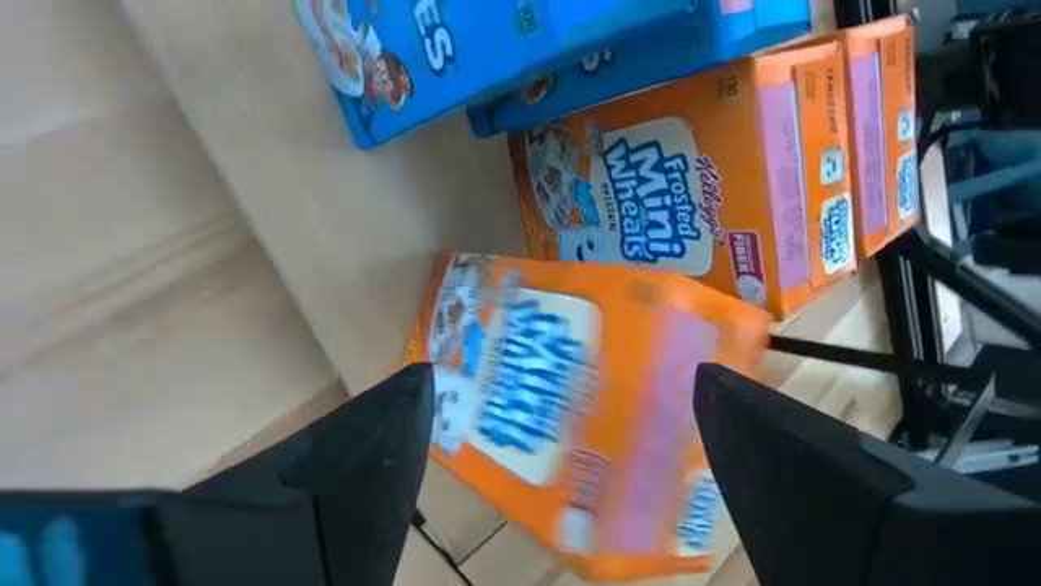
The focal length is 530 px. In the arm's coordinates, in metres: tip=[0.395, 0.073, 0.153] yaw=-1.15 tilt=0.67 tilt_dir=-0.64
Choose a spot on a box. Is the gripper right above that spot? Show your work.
Box: pixel (568, 406)
Where the gripper would land: (381, 336)
Offset right in the image ≈ 0.020 m
Offset up in the image ≈ -0.011 m
Image right, in the arm's axes = (cos(yaw), sin(yaw)) = (cos(-1.15), sin(-1.15)) = (0.408, -0.913)
Image up, in the arm's axes = (-sin(yaw), cos(yaw)) = (0.913, 0.408)
Move = offset right × image right + offset up × image up = 0.020 × (0.408, -0.913) + (-0.011) × (0.913, 0.408) = (-0.002, -0.023) m
Target = tip + move = (0.395, 0.073) + (-0.002, -0.023) = (0.393, 0.050) m
Length of the move = √((-0.002)² + (-0.023)²) = 0.023 m
Lined up (within 0.02 m)? 0.023 ≥ 0.02, so no
